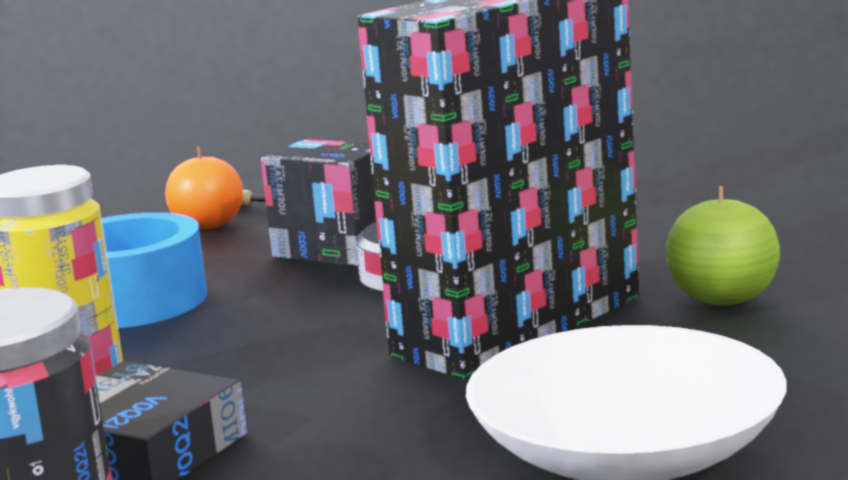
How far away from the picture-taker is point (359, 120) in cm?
149.4

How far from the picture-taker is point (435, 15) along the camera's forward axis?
79.5cm

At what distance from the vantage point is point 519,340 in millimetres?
863

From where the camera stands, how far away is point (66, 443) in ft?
2.13

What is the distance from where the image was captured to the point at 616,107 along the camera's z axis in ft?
2.93

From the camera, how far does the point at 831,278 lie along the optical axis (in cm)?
94.6

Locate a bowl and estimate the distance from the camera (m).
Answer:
(626, 401), 0.776 m

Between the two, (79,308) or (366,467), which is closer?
(366,467)

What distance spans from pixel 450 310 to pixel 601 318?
126 mm

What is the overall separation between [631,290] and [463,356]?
152mm

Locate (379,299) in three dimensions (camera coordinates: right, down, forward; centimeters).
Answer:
(-2.9, 3.9, 97.6)

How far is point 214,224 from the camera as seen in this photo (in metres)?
1.15

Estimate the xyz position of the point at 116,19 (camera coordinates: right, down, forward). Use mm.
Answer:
(-482, -346, 2322)

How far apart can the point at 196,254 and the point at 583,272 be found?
26.7 centimetres

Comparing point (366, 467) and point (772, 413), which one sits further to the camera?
point (366, 467)

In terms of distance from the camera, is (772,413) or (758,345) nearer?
(772,413)

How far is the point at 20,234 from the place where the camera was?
77.9 centimetres

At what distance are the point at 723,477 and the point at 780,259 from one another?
32.1cm
